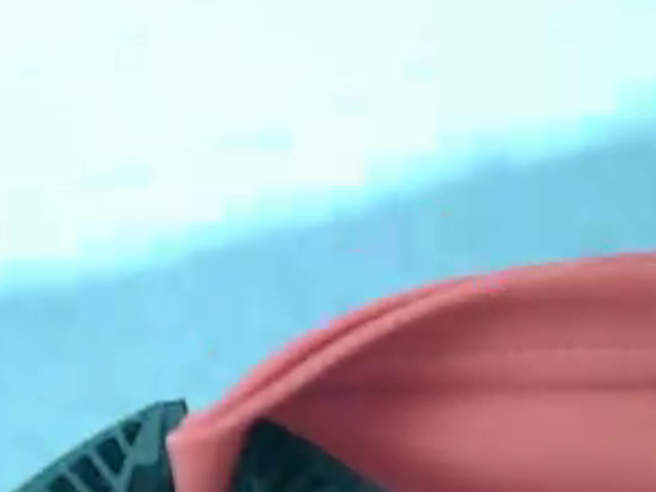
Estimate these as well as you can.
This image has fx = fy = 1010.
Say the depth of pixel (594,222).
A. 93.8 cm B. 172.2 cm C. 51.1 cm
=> C
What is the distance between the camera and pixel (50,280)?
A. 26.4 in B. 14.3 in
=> A
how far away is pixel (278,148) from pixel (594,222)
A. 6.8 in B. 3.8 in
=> A
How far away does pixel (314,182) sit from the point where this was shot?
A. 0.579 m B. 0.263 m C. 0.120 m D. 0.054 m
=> A
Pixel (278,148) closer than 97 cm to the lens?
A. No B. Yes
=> B
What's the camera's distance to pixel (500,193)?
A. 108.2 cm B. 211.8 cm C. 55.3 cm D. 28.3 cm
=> C
